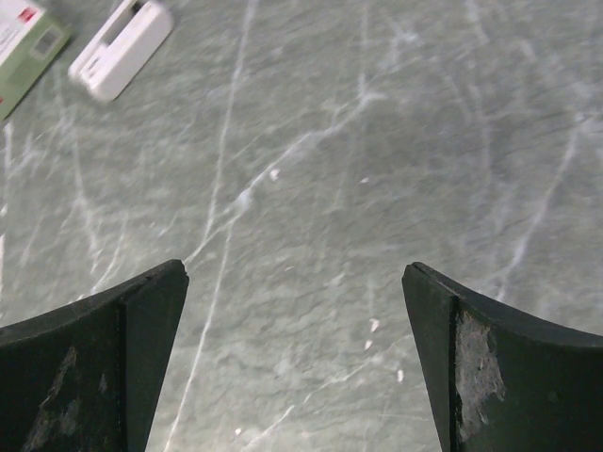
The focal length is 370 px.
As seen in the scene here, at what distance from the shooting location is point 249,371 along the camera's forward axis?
285mm

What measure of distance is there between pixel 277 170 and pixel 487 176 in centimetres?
17.1

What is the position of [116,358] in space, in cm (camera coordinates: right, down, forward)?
(-5.0, 3.5, 9.5)

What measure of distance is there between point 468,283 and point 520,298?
1.49 inches

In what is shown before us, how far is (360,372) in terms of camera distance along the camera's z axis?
0.276 m

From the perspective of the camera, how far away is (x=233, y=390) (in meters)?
0.284

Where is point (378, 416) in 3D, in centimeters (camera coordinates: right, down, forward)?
(5.1, 14.1, 26.8)

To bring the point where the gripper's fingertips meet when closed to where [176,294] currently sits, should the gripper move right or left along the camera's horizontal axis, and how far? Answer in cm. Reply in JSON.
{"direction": "left", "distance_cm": 4.7}

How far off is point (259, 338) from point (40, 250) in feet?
0.707

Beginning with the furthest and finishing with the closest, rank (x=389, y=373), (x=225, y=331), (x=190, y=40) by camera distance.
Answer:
(x=190, y=40) → (x=225, y=331) → (x=389, y=373)

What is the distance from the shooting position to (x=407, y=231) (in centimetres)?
29.3

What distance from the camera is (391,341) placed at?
0.277 metres

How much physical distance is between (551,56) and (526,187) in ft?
0.394

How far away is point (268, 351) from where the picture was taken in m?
0.287

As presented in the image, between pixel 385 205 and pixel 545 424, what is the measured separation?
0.789 feet

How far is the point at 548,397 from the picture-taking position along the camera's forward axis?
2.43 inches

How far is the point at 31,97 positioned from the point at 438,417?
0.445 meters

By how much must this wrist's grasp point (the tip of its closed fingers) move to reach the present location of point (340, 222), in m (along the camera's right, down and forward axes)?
(0.029, -0.017, 0.152)

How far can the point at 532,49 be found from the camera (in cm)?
31.3

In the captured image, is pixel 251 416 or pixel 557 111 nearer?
pixel 251 416

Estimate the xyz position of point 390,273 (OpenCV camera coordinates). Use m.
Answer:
(0.064, 0.039, 0.288)

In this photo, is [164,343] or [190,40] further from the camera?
[190,40]

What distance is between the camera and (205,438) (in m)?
0.279

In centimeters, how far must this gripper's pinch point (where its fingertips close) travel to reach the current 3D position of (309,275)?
14.8

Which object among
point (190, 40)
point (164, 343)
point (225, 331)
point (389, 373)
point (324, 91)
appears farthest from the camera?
point (190, 40)

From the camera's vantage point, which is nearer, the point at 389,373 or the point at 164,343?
the point at 164,343

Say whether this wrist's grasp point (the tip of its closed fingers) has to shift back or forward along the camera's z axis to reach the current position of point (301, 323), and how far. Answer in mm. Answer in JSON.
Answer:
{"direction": "forward", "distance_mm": 139}
